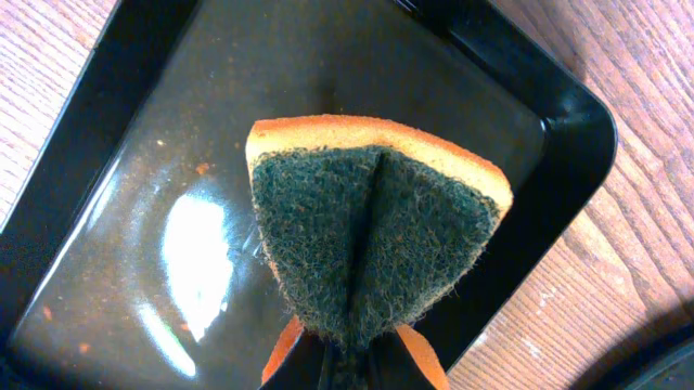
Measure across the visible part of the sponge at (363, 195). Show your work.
True size ~ 4.5 cm
Edges: (295, 311), (406, 125)
Size in pixels = sqrt((406 - 295)**2 + (311 - 125)**2) = 217 px
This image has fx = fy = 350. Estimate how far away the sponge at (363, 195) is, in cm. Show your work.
Distance from the camera = focal length * true size / size in pixels = 350 * 4.5 / 217 = 7.3 cm
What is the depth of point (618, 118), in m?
0.19
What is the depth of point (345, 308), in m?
0.07
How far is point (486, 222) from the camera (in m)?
0.07
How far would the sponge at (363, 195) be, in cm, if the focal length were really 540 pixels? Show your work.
Distance from the camera = focal length * true size / size in pixels = 540 * 4.5 / 217 = 11.2 cm
